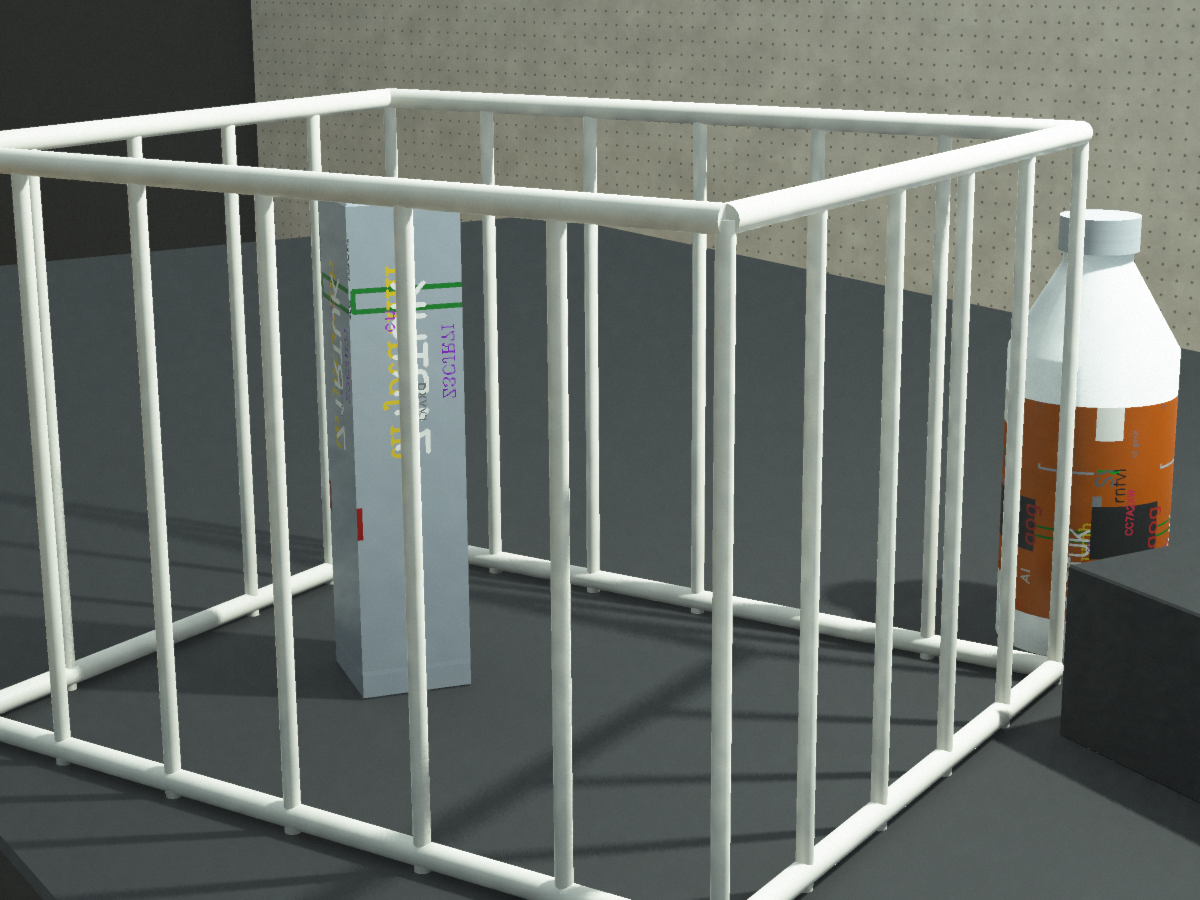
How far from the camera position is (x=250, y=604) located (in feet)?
2.729

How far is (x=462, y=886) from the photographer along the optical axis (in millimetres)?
601

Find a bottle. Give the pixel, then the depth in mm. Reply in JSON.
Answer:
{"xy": [1105, 420], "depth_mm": 757}

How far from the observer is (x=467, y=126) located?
4.309 m

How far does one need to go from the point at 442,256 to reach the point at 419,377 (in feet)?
0.142

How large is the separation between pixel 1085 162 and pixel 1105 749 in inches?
7.89

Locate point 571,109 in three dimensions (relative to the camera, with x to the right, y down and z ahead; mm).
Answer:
(-11, -135, 816)

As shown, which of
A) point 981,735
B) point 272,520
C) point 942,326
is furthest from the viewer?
point 942,326

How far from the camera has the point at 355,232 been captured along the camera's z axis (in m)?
0.705

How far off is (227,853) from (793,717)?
0.211 meters

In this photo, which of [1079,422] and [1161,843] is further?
[1079,422]

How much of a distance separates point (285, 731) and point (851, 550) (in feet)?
1.184

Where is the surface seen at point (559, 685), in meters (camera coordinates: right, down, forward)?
(-0.011, 0.065, 0.565)

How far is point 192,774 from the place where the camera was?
0.659 metres

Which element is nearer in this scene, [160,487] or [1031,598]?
[160,487]

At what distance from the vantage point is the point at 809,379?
55.8 cm

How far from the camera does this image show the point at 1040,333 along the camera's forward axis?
2.518 ft

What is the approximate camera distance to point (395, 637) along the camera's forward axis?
744 millimetres
